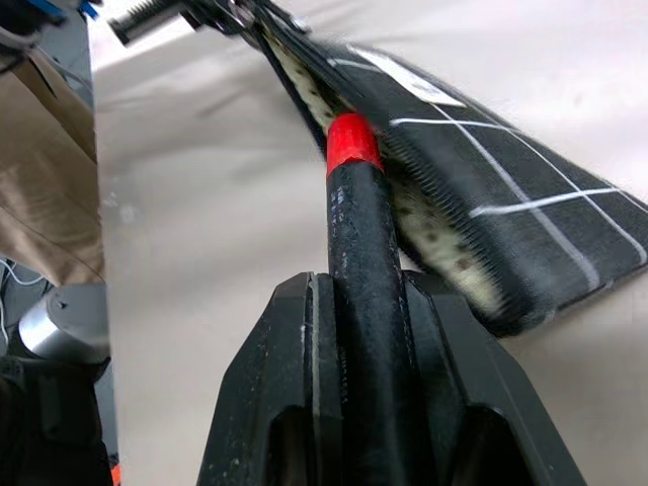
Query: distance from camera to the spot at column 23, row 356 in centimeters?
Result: 37.8 cm.
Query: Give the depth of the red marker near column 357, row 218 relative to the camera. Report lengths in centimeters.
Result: 9.6 cm.
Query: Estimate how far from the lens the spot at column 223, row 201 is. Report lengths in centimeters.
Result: 24.6 cm.
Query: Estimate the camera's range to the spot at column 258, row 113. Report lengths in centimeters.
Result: 28.9 cm.
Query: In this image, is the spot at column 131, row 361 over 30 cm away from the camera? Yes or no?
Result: No.
